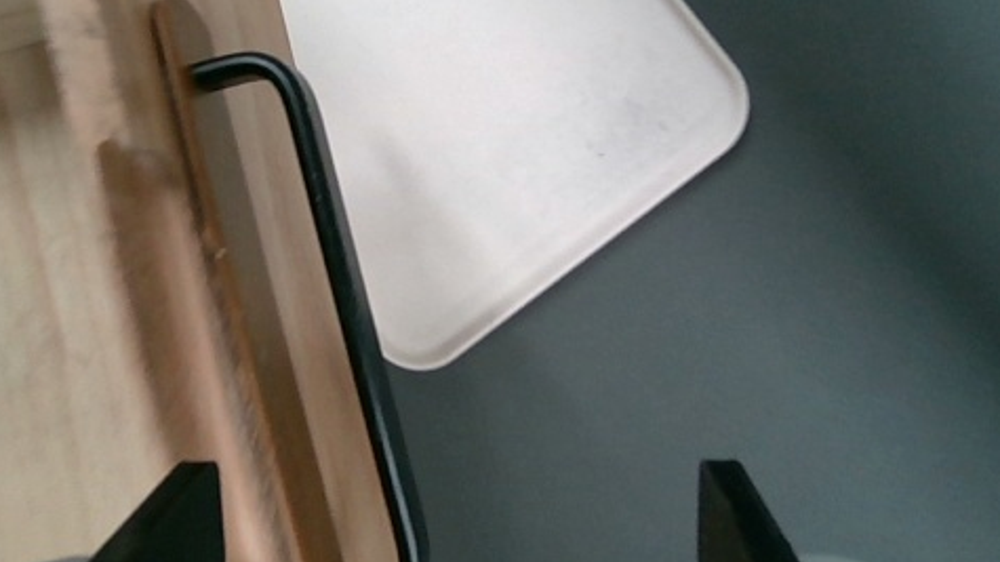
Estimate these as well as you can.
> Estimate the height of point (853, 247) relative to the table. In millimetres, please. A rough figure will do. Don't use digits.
Zero millimetres
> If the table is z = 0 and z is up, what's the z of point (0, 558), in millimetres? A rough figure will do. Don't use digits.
Two hundred thirty-three millimetres
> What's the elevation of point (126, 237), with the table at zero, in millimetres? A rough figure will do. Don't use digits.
Three hundred twelve millimetres
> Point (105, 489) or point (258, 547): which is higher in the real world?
Point (258, 547)
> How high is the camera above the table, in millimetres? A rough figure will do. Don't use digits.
Four hundred eighty-nine millimetres
